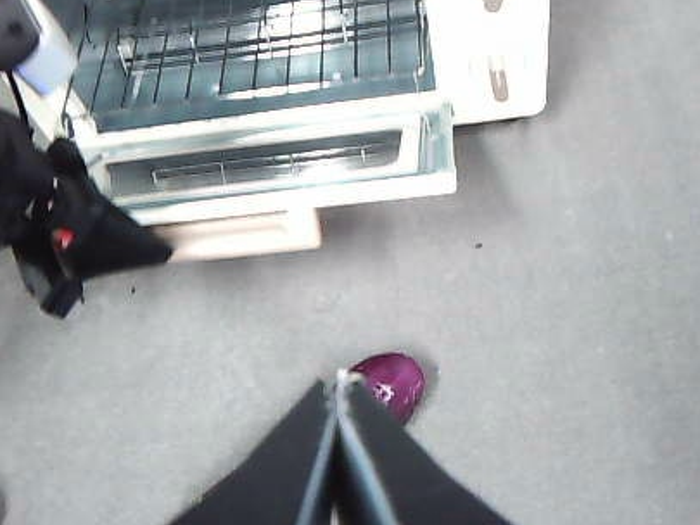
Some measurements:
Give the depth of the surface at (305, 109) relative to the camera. about 55.2 centimeters
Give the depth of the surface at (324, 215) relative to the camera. about 56.7 centimeters
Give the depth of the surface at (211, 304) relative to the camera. about 54.0 centimeters
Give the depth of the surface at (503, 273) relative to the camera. about 51.7 centimeters
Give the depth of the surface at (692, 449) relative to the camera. about 43.6 centimeters
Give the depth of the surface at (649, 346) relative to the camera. about 47.3 centimeters
